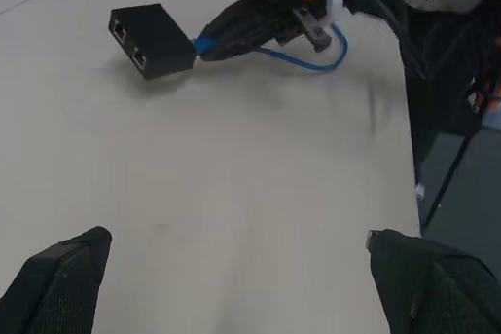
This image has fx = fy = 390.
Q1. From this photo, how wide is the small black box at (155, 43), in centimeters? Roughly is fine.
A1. 6

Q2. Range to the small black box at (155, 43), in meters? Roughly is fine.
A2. 0.29

